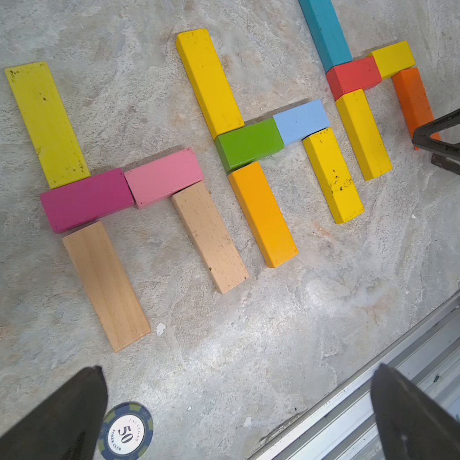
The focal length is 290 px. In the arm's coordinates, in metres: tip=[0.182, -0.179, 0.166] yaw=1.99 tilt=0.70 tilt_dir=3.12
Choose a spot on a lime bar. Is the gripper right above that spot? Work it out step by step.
Lime bar: at (46, 122)
Going straight down, the gripper lands at: (176, 307)
Error right in the picture ≈ -0.102 m
Error up in the picture ≈ 0.134 m
Picture right, in the arm's axes = (cos(yaw), sin(yaw)) = (cos(1.99), sin(1.99)) = (-0.407, 0.913)
Picture up, in the arm's axes = (-sin(yaw), cos(yaw)) = (-0.913, -0.407)
Move = error right · picture right + error up · picture up = -0.102 · (-0.407, 0.913) + 0.134 · (-0.913, -0.407) = (-0.081, -0.148) m
New position = tip + move = (0.182, -0.179) + (-0.081, -0.148) = (0.101, -0.327) m
Length of the move = √((-0.081)² + (-0.148)²) = 0.169 m
Lined up (within 0.02 m)? 0.169 ≥ 0.02, so no
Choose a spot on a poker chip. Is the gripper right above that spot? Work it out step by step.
Poker chip: at (126, 431)
Going straight down, the gripper lands at: (176, 307)
Error right in the picture ≈ -0.034 m
Error up in the picture ≈ -0.083 m
Picture right, in the arm's axes = (cos(yaw), sin(yaw)) = (cos(1.99), sin(1.99)) = (-0.407, 0.913)
Picture up, in the arm's axes = (-sin(yaw), cos(yaw)) = (-0.913, -0.407)
Move = error right · picture right + error up · picture up = -0.034 · (-0.407, 0.913) + (-0.083) · (-0.913, -0.407) = (0.090, 0.003) m
New position = tip + move = (0.182, -0.179) + (0.090, 0.003) = (0.272, -0.176) m
Length of the move = √(0.090² + 0.003²) = 0.090 m
Lined up (within 0.02 m)? 0.090 ≥ 0.02, so no
